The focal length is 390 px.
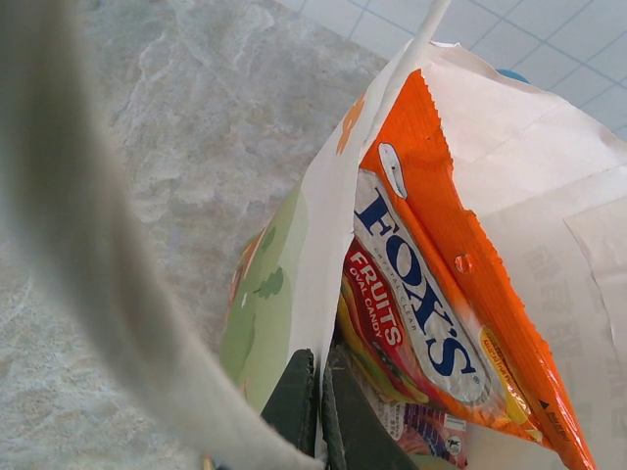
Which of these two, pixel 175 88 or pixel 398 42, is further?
pixel 398 42

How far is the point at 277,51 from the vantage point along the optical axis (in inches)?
18.09

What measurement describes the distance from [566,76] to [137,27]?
1.785ft

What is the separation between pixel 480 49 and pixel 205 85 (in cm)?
36.7

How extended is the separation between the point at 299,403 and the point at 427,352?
0.301 ft

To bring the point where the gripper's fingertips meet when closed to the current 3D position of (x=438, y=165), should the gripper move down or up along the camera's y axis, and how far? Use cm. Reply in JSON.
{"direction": "up", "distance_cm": 5.7}

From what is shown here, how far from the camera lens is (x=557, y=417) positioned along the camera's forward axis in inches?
4.47

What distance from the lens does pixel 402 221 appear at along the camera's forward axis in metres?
0.142

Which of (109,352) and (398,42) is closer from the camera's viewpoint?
(109,352)

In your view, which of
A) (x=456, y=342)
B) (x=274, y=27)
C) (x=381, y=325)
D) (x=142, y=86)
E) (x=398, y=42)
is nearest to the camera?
(x=456, y=342)

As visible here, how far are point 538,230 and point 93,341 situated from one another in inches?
12.22

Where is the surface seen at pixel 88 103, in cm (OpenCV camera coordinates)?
(-20.6, -12.3, 35.0)

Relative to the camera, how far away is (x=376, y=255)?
0.501 feet

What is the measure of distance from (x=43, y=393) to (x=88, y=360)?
0.033 metres

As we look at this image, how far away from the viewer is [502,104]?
0.519 feet

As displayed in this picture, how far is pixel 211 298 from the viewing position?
33.3 cm

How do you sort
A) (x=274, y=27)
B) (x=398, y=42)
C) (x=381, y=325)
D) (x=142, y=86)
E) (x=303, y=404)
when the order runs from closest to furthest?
1. (x=303, y=404)
2. (x=381, y=325)
3. (x=142, y=86)
4. (x=274, y=27)
5. (x=398, y=42)

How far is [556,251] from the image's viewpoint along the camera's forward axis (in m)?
0.212

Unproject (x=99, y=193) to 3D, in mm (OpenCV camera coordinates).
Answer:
(-179, -37, 321)

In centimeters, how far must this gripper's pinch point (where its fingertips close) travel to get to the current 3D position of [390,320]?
6.7

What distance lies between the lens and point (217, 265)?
345mm

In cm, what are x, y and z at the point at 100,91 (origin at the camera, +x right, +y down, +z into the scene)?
(-20.0, -13.7, 35.9)

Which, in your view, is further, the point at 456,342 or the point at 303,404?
the point at 456,342

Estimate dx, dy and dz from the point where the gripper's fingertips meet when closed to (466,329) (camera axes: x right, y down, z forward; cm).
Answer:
(5.2, -0.1, 3.6)

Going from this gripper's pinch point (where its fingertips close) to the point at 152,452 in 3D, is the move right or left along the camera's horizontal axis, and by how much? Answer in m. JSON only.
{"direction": "left", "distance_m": 0.119}

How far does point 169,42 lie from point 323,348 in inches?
16.62

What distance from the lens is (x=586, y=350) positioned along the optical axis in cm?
19.6
